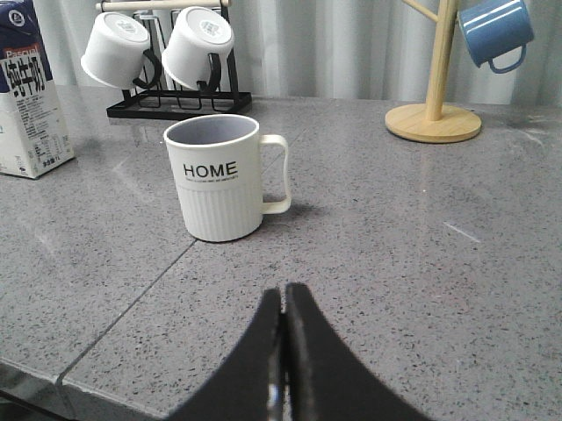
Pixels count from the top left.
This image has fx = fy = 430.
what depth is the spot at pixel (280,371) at 3.2 inches
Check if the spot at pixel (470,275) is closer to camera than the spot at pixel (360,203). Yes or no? Yes
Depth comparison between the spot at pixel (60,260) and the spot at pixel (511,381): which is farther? The spot at pixel (60,260)
